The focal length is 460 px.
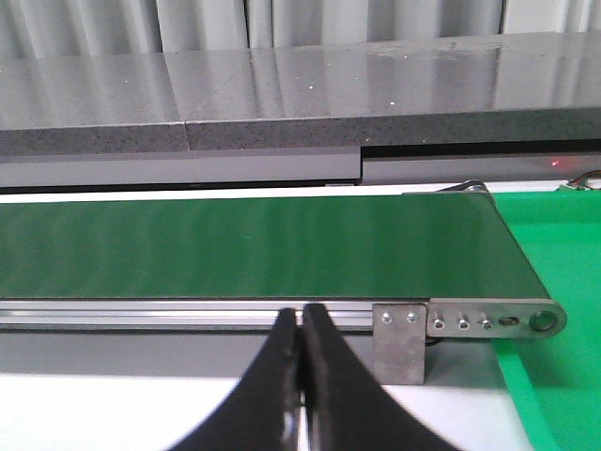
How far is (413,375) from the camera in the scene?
31.8cm

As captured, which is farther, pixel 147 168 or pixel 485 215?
pixel 147 168

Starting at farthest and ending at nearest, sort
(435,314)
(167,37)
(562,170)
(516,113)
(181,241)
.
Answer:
(167,37), (562,170), (516,113), (181,241), (435,314)

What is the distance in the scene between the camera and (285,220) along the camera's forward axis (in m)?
0.395

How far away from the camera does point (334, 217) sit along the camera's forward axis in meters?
0.395

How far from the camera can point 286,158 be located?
0.610m

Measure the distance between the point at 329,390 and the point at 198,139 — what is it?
549 mm

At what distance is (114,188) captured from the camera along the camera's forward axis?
65.6cm

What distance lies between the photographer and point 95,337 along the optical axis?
0.385 meters

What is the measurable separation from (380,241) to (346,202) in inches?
2.79

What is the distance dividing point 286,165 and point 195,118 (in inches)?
5.22

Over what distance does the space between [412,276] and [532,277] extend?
7.6 centimetres

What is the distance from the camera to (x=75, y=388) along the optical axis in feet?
1.111

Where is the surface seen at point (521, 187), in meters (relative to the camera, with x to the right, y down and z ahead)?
(0.277, -0.034, 0.575)

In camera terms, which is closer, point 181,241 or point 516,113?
point 181,241

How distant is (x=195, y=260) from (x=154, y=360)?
0.085 metres

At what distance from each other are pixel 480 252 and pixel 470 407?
0.105m

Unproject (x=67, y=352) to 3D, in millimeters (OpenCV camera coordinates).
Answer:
(-183, 110, 372)

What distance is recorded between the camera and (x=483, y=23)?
1120mm

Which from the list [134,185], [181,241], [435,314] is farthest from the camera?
[134,185]

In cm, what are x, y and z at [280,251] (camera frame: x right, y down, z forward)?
(-1.3, 2.8, 35.3)

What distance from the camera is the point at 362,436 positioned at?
0.063 meters

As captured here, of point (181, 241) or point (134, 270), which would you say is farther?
point (181, 241)
